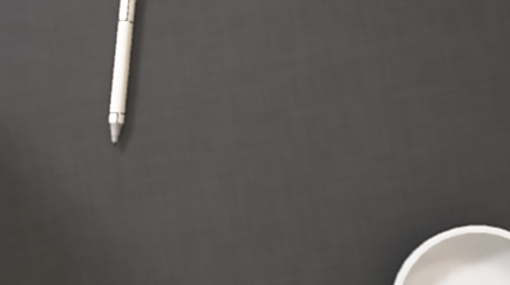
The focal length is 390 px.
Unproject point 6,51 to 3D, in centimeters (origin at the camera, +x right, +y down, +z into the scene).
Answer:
(-13.7, -5.0, 20.2)

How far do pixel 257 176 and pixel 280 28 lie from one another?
83mm

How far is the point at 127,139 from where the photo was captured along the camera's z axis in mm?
206

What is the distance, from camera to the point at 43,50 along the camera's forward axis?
0.204m

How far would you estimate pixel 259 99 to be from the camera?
8.39 inches

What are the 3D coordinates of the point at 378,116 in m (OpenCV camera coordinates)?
(0.067, -0.014, 0.219)

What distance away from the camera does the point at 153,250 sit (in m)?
0.206

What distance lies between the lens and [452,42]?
0.223m

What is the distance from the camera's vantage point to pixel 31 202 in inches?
7.90

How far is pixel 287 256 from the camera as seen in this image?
0.695 ft

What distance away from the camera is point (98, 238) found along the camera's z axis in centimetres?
20.3

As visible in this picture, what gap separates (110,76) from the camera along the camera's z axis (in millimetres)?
206

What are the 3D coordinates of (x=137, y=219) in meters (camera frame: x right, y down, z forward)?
(-0.064, 0.043, 0.205)
